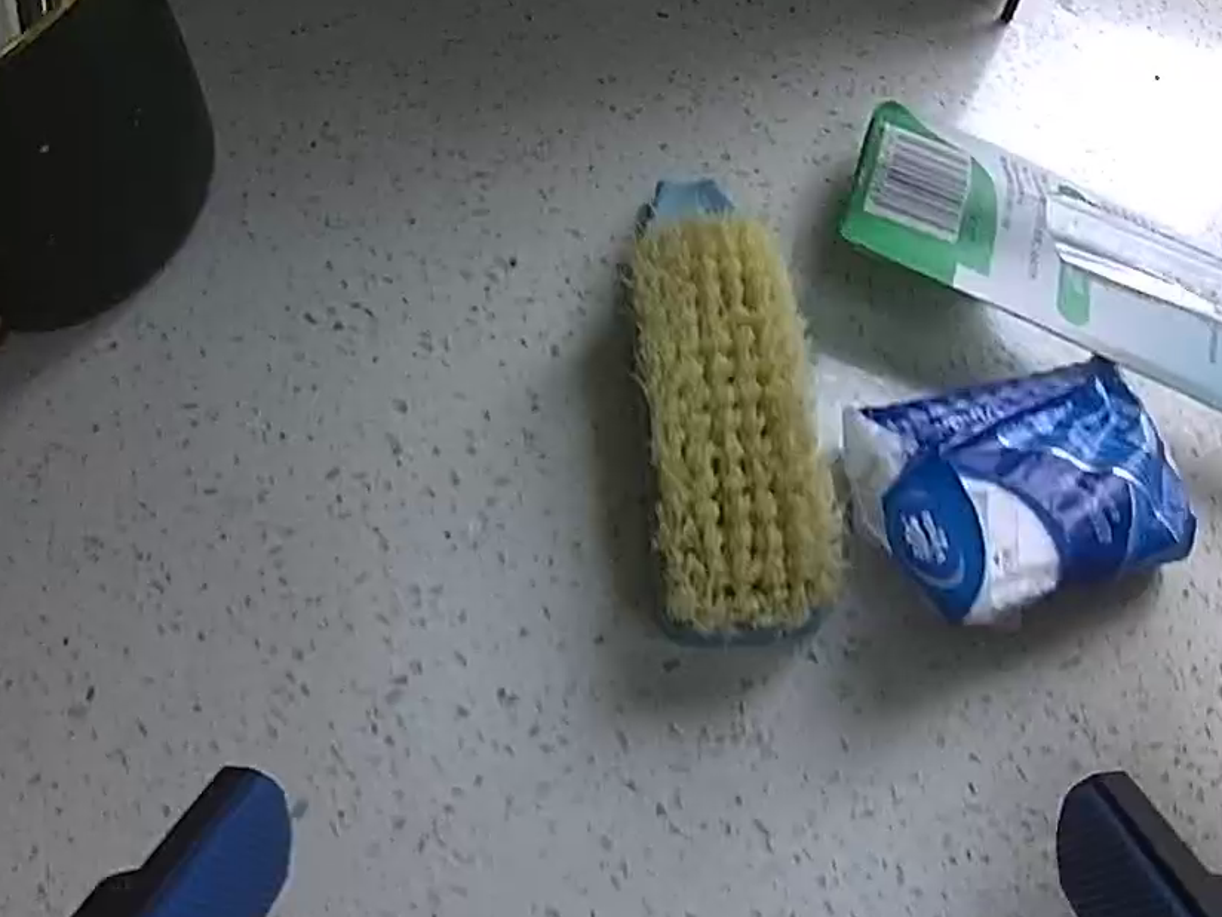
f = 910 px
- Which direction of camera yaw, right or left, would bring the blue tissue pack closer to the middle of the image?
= right
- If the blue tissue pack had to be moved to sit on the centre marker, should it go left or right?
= left
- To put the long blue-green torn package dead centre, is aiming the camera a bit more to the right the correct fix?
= yes
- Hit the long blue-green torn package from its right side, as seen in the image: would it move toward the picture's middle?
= yes
